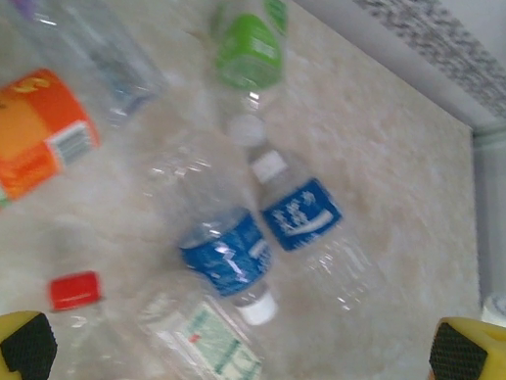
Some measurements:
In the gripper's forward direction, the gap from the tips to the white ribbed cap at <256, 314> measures 16.6 cm.
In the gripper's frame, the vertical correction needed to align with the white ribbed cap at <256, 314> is 15.1 cm down.
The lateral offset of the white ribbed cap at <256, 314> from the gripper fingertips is 1.3 cm to the right.
